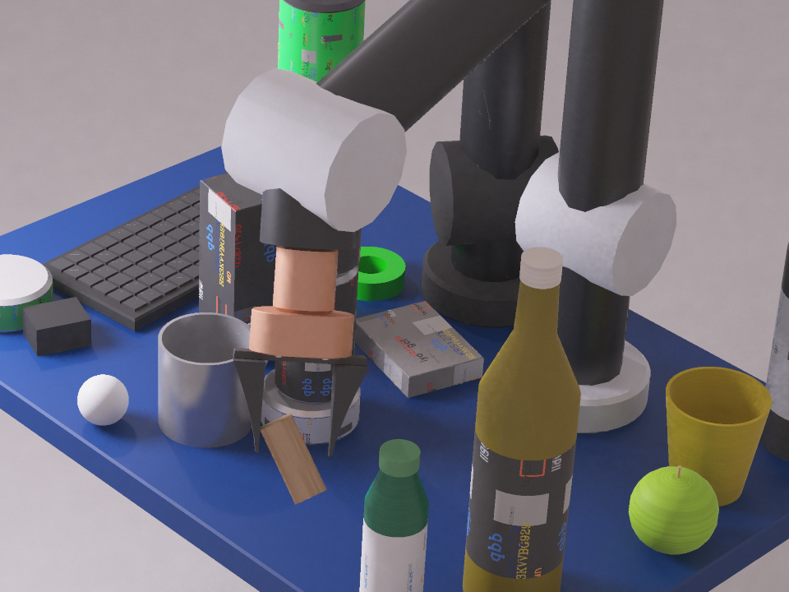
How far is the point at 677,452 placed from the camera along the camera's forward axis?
2.026m

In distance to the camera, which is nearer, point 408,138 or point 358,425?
point 358,425

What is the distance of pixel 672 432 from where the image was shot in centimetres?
202.2

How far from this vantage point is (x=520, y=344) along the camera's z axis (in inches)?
71.03

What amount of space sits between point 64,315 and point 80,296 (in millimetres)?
65

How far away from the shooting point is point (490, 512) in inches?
73.37

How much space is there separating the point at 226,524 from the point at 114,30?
2226mm

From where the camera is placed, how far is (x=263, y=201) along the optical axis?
1.824m

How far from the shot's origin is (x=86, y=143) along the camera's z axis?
3.772 m

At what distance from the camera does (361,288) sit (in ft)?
7.482

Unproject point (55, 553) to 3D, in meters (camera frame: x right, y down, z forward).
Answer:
(-0.398, 0.302, 2.922)

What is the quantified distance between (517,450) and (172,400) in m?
0.366

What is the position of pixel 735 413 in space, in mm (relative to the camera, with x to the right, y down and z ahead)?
(283, 98, 2064)

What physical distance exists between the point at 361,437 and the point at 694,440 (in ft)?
0.941

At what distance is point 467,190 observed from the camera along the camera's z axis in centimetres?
219.6

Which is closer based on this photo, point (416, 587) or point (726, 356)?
point (416, 587)

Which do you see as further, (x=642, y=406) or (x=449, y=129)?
(x=449, y=129)
